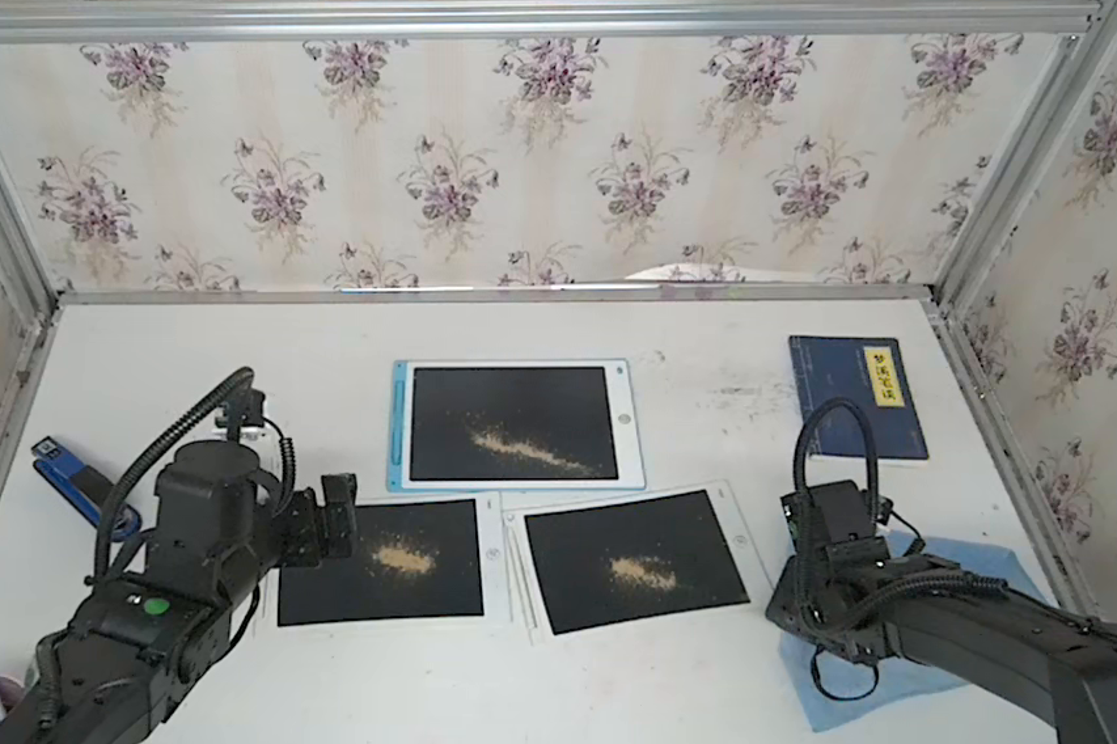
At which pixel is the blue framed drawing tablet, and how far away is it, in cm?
(457, 427), 109.8 cm
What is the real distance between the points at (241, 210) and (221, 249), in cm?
7.2
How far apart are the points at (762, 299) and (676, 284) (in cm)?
11.3
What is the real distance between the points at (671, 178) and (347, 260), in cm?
42.0
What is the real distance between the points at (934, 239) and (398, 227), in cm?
69.0
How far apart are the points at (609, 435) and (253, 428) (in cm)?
48.9
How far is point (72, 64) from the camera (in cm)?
102.7
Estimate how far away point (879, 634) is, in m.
0.673
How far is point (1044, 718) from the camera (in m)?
0.528
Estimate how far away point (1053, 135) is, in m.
1.071
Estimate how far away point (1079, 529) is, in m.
1.051
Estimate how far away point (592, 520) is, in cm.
102.6
